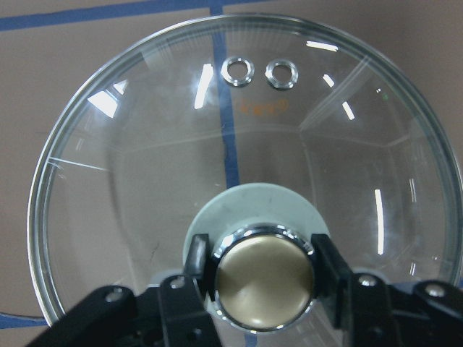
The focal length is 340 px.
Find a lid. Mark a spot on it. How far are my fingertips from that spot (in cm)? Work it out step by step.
Where the fingertips would meet: pixel (261, 254), depth ~ 15.9 cm
Lid: pixel (221, 103), depth ~ 24.6 cm
Ahead = object depth - fingertip depth = 24.6 - 15.9 = 8.7 cm
Right of the fingertips ~ -2.3 cm
Down from the fingertips ~ -8.9 cm
Distance = sqrt(ahead**2 + right**2 + down**2) = sqrt(8.7**2 + (-2.3)**2 + (-8.9)**2) = 12.7 cm
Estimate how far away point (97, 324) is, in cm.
9.1
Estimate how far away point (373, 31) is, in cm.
23.4
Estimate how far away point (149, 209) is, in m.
0.261
